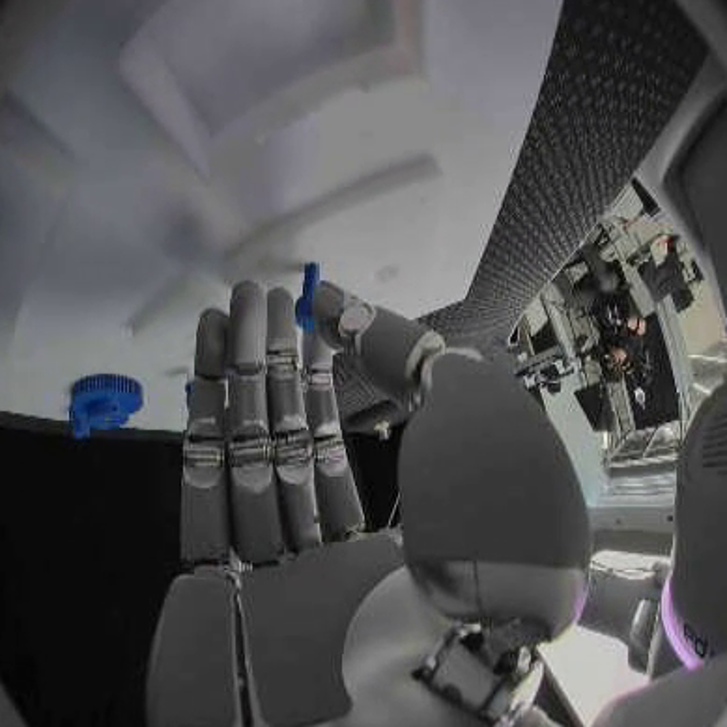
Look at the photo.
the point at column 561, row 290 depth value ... 169.3 cm
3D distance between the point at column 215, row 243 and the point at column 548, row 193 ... 20.6 cm
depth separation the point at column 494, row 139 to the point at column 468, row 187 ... 2.4 cm
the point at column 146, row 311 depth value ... 10.5 cm
